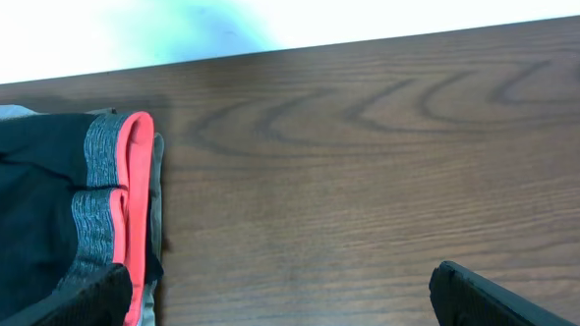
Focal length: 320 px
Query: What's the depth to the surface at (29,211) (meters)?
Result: 0.28 meters
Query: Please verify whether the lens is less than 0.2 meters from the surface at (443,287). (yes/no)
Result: yes
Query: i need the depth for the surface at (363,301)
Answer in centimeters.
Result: 35 centimeters
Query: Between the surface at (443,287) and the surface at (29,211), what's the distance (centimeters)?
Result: 33 centimeters
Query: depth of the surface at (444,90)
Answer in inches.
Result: 17 inches
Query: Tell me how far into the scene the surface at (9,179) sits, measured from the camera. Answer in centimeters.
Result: 28 centimeters
